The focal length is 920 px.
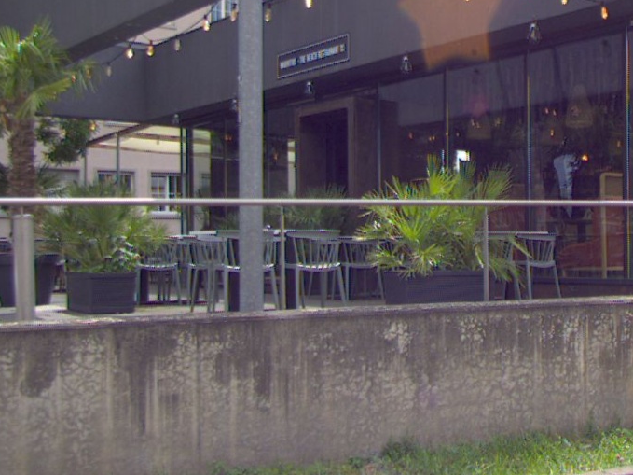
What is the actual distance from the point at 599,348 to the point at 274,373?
7.79 feet

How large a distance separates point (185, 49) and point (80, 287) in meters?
9.07

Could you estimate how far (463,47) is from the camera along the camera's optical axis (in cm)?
1198

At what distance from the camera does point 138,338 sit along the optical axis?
526 cm

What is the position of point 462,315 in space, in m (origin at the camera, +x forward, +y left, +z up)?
(5.95, -0.96, -0.49)

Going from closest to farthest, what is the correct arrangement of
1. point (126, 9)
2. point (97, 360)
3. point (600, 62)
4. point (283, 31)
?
point (97, 360) < point (126, 9) < point (600, 62) < point (283, 31)

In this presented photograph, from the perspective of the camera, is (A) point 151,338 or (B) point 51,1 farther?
(B) point 51,1

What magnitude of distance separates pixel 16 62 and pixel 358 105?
4.78 m

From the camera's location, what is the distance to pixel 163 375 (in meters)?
5.32

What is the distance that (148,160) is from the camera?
35.0m

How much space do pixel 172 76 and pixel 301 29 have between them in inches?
174

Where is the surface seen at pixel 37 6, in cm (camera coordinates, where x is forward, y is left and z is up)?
(1285, 362, 293)

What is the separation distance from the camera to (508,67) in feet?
43.2

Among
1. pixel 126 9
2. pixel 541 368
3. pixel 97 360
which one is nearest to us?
pixel 97 360

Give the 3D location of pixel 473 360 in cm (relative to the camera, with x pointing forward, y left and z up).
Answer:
(602, -104, -79)

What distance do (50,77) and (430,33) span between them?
4531 millimetres

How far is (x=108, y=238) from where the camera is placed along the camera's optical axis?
923 centimetres

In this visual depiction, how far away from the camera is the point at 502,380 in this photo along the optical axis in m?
6.04

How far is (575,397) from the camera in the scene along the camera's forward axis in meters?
6.26

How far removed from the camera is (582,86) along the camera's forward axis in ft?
47.1

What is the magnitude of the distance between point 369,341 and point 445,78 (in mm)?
9160

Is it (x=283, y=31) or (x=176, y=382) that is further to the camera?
(x=283, y=31)

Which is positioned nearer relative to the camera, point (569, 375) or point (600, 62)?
point (569, 375)
